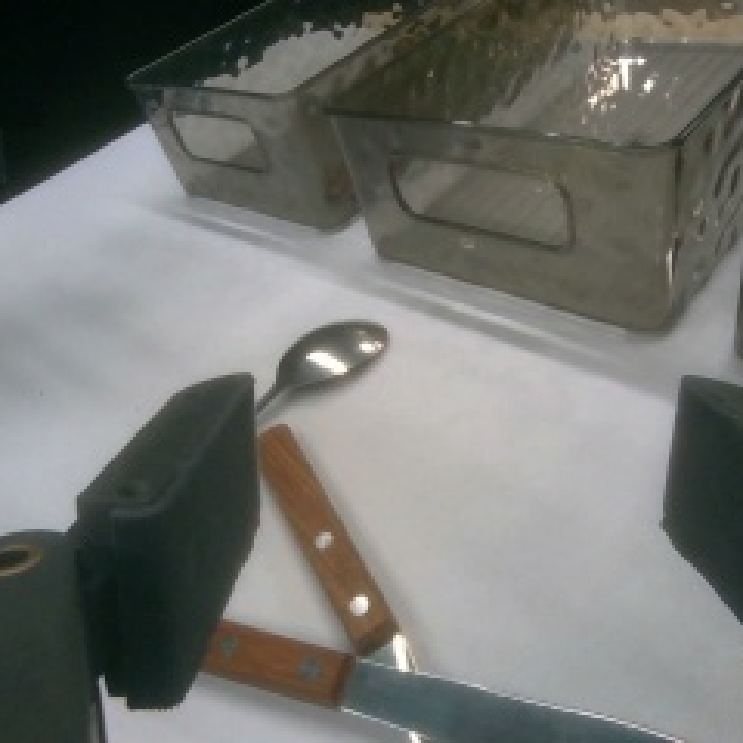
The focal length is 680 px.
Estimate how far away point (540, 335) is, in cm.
26.6
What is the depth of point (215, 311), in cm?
33.5
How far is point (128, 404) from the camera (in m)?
0.30
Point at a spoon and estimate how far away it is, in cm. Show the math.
Position in the image: (342, 348)
Opposite edges: (276, 375), (385, 330)
Span in the image = √((385 - 276)² + (375 - 330)²) = 118 px
Physical span ≈ 5.0 cm
Distance from the camera = focal length × physical span / span in the image = 680 × 5.0 / 118 = 28.8 cm
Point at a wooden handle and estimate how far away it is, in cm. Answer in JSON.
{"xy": [326, 546], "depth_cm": 20.3}
